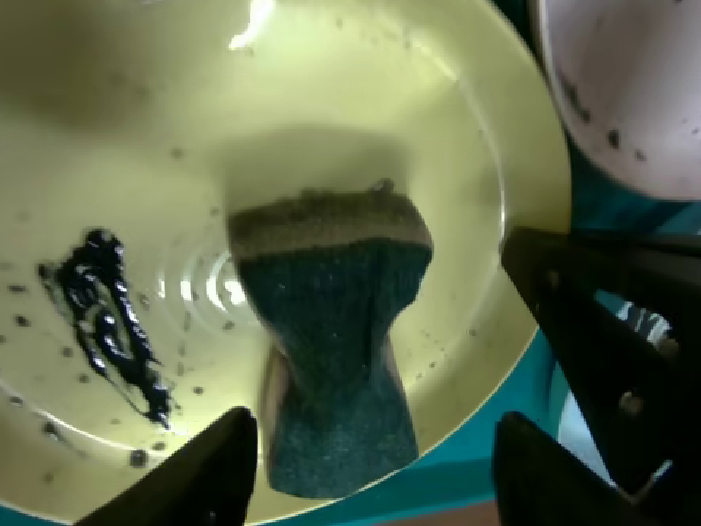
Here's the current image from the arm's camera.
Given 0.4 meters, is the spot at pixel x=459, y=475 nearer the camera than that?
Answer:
Yep.
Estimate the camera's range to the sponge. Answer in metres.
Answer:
About 0.124 meters.
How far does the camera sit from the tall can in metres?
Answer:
There isn't a tall can in this view.
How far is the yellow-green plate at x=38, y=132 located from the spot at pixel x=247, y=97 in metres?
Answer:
About 0.047 meters.
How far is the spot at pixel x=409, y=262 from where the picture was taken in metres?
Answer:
About 0.121 meters.
